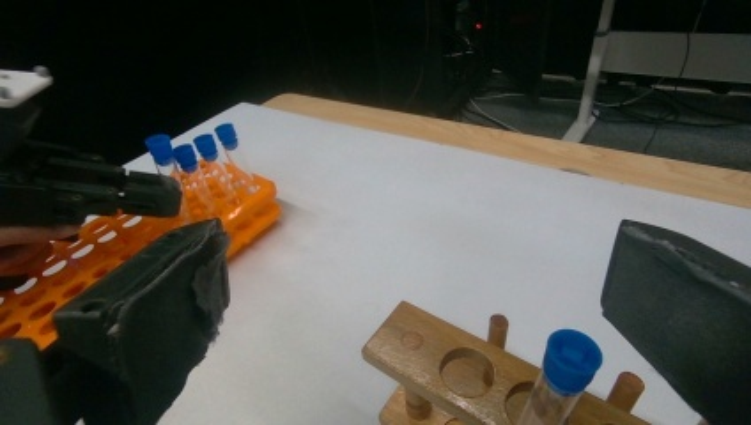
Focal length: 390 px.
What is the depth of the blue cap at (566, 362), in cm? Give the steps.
Real size ≈ 1.9 cm
Opposite edges: (549, 380), (590, 339)
Size in pixels = √((590 - 549)² + (380 - 339)²) = 58 px
Depth = focal length × real size / size in pixels = 390 × 1.9 / 58 = 12.8 cm
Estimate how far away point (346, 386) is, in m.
0.255
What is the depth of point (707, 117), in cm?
157.9
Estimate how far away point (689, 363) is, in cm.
6.8
